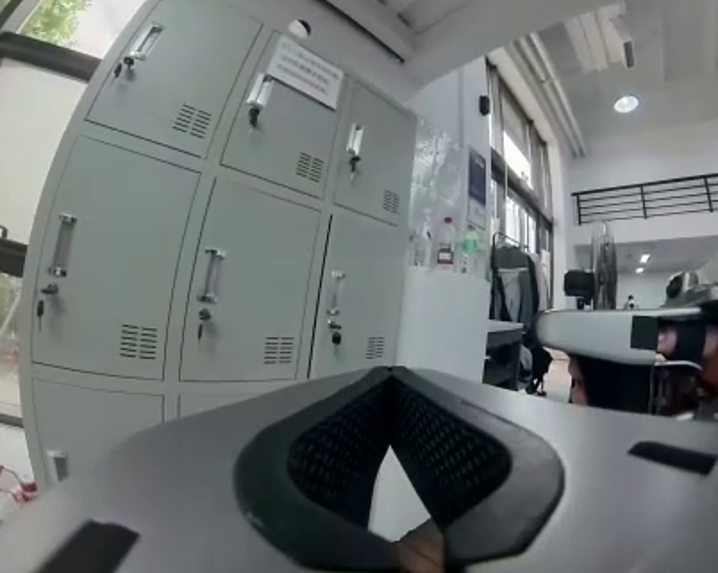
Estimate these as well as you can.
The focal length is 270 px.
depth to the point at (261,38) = 0.498 metres
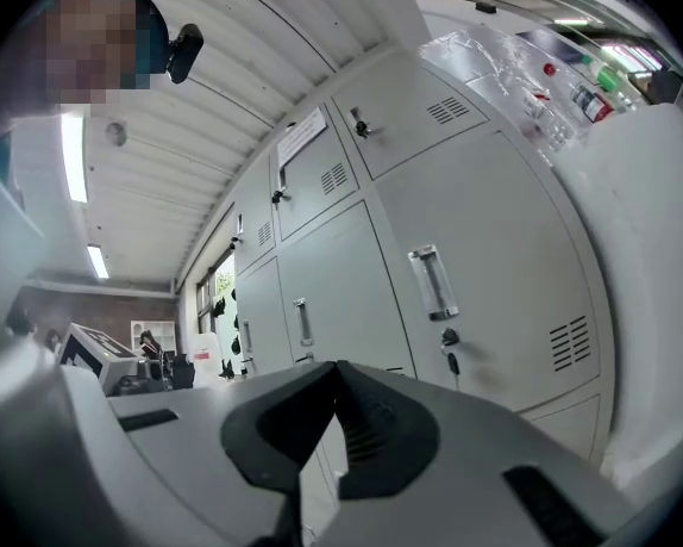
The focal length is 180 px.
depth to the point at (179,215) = 1.892 metres
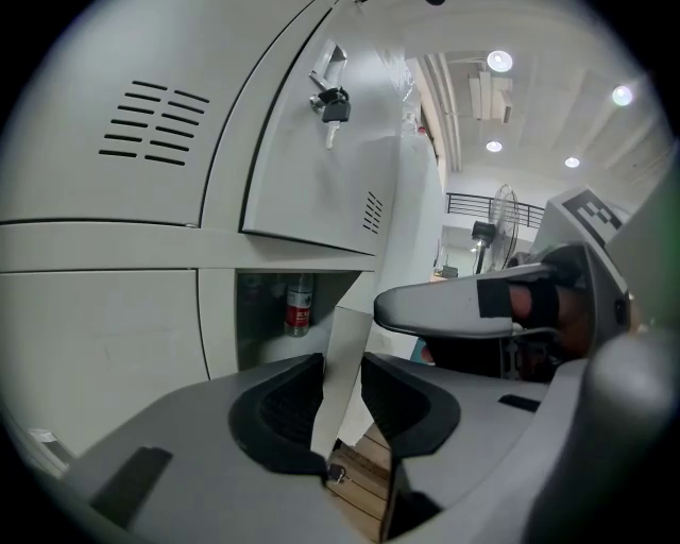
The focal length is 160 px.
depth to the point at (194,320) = 0.102 metres
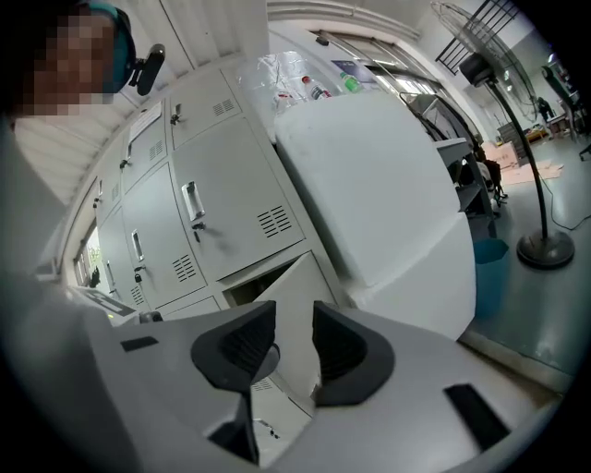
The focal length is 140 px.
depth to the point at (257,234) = 0.333 metres
